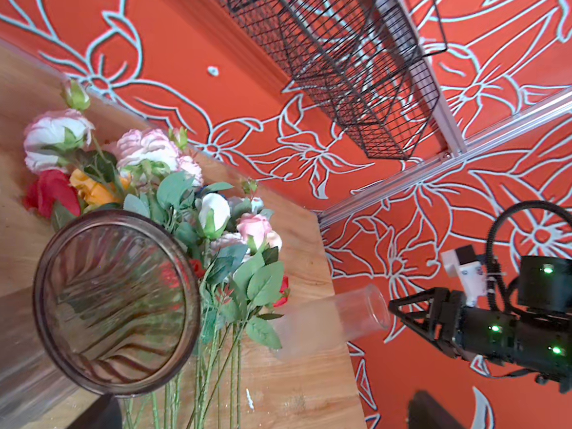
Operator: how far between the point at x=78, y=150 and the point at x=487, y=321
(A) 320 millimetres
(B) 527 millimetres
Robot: B
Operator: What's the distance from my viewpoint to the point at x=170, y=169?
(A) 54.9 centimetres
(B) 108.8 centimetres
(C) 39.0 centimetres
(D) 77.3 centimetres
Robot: C
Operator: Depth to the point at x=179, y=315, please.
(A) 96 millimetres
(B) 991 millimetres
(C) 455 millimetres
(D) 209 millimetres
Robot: D
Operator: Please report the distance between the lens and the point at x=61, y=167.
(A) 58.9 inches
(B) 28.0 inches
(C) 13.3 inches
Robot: C
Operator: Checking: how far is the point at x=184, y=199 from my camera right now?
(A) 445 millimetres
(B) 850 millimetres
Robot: A
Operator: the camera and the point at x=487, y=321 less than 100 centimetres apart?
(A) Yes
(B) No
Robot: A
